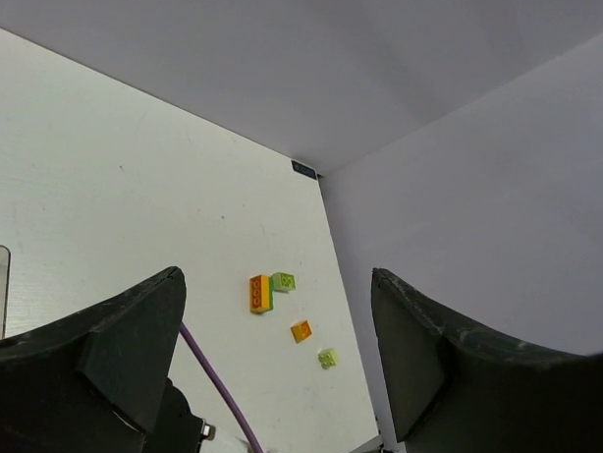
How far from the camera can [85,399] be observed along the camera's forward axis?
77mm

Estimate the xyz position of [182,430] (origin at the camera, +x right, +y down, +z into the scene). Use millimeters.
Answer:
(-77, 131, 242)

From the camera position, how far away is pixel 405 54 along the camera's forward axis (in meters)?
0.745

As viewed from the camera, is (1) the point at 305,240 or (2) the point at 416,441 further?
(1) the point at 305,240

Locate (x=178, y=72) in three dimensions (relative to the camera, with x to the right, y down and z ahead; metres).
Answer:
(-0.214, -0.267, 0.663)

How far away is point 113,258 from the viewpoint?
529 mm

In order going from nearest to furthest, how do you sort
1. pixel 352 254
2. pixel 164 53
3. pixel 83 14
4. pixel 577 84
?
pixel 83 14 → pixel 164 53 → pixel 577 84 → pixel 352 254

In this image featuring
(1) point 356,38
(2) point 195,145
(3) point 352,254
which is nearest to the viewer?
(1) point 356,38

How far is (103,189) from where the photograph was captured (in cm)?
55.5

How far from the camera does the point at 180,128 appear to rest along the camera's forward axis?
72.7 centimetres

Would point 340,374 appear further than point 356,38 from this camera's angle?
Yes

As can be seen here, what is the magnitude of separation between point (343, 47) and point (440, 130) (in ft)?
1.308

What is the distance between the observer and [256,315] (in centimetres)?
71.4

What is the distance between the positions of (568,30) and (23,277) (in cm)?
102.5

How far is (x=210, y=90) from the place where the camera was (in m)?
0.724

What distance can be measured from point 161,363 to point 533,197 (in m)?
0.902

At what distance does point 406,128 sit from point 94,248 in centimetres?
78.2

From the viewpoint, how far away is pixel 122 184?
22.95 inches

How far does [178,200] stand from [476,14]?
0.618 m

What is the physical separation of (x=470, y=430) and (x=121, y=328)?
79 mm

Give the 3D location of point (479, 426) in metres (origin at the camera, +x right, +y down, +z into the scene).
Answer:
(0.030, 0.034, 0.065)

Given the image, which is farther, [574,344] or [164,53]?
[574,344]

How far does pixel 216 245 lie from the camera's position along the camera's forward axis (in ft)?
2.284
